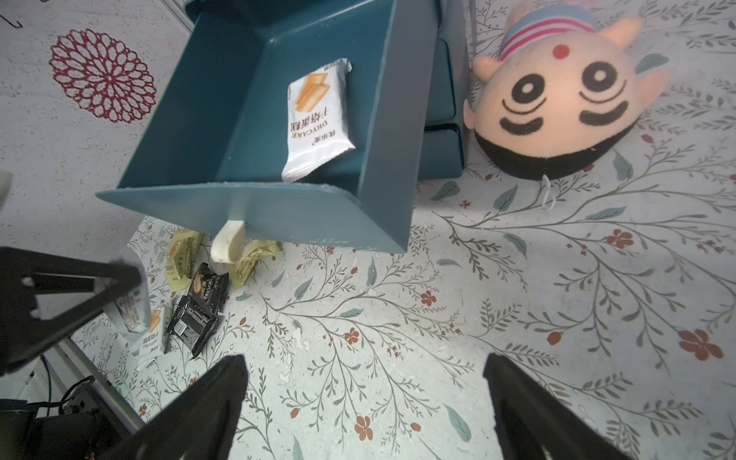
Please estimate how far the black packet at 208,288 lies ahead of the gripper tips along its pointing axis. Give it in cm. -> 23.1 centimeters
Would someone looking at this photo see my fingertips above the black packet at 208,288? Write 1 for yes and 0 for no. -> 0
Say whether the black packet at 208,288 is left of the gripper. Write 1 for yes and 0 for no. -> 1
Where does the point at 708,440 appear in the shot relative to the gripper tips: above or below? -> below
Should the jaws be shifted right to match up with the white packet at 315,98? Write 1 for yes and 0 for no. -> 0
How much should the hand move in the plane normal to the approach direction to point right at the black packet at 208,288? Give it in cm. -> left by 22.9 centimeters; down by 15.4 centimeters
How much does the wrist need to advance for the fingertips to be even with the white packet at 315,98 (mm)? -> 131 millimeters
